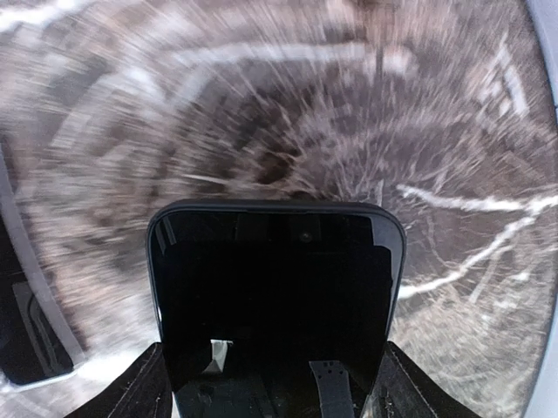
What is the distance between the camera and point (520, 315)? (Unit: meters) -> 0.128 m
How far off is point (323, 185) from whoever took this picture? (Unit: meters) -> 0.117 m
I want to know how far point (232, 381) is from the camera. (Unit: meters) -> 0.098 m
Point (391, 48) is how far from the camera? (Unit: meters) -> 0.110 m
Where along the depth axis is point (468, 84), counting from the camera? (Unit: meters) -> 0.112 m
Quick one: depth of point (377, 156)? (Unit: meters) -> 0.116 m
